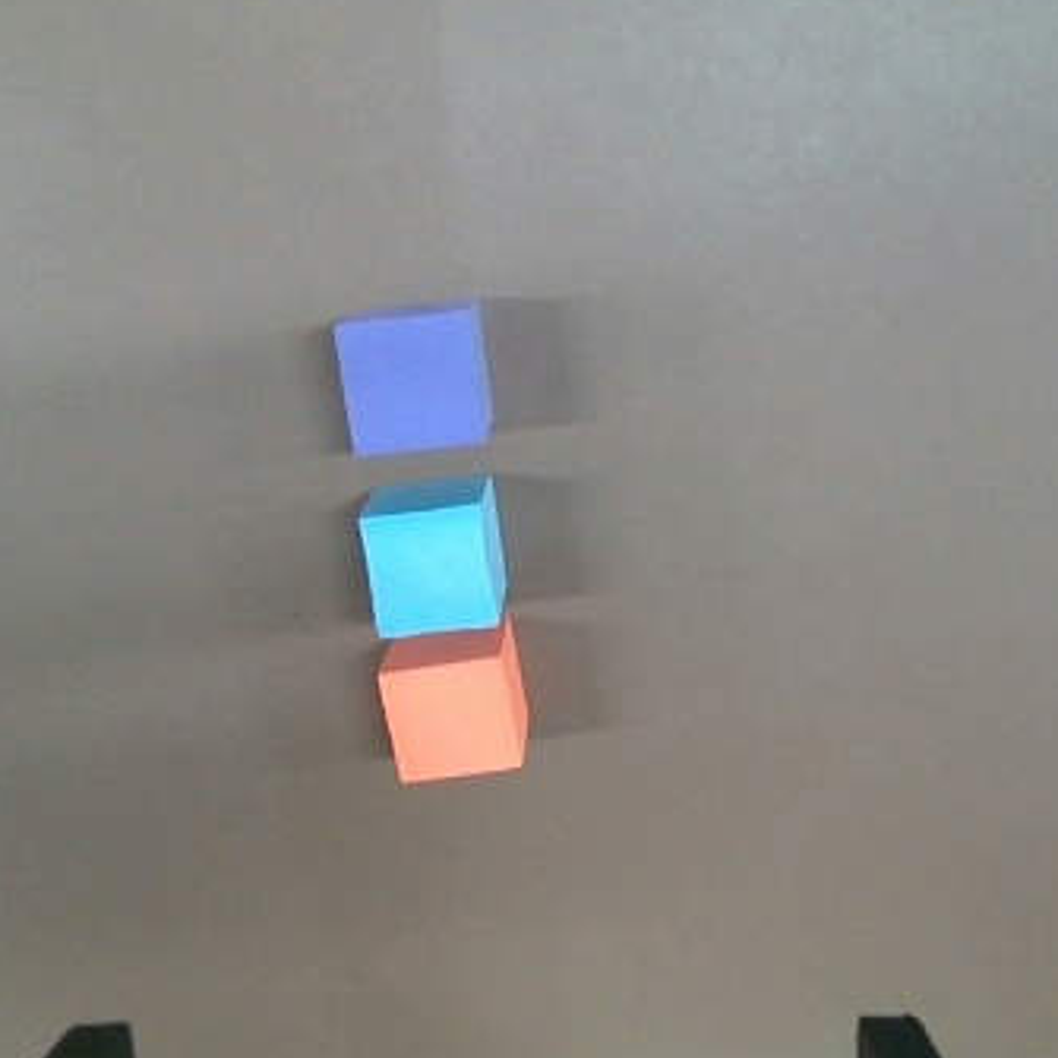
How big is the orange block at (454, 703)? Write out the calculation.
Actual span: about 7.1 cm
Endpoints: (442, 635), (468, 775)
Apparent span = sqrt((468 - 442)^2 + (775 - 635)^2) = 142 px
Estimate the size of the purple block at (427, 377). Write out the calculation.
Actual span: about 6.5 cm
Endpoints: (343, 387), (488, 371)
Apparent span = sqrt((488 - 343)^2 + (387 - 371)^2) = 146 px
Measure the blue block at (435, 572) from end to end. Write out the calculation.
Actual span: about 7.4 cm
Endpoints: (424, 481), (443, 628)
Apparent span = sqrt((443 - 424)^2 + (628 - 481)^2) = 148 px
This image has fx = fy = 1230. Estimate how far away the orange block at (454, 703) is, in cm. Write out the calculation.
Depth = focal length * actual span / apparent span = 1230 * 7.1 / 142 = 61.5 cm
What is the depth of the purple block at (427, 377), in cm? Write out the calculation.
Depth = focal length * actual span / apparent span = 1230 * 6.5 / 146 = 54.8 cm
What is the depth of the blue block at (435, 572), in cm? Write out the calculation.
Depth = focal length * actual span / apparent span = 1230 * 7.4 / 148 = 61.5 cm
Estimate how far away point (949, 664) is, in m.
0.65
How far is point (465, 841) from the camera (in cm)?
69.2
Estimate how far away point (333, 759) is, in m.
0.68
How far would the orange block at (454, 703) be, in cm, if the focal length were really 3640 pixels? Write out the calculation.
Depth = focal length * actual span / apparent span = 3640 * 7.1 / 142 = 182.0 cm
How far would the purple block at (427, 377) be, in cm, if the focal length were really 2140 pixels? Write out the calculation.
Depth = focal length * actual span / apparent span = 2140 * 6.5 / 146 = 95.3 cm
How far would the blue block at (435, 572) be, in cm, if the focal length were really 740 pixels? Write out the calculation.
Depth = focal length * actual span / apparent span = 740 * 7.4 / 148 = 37.0 cm
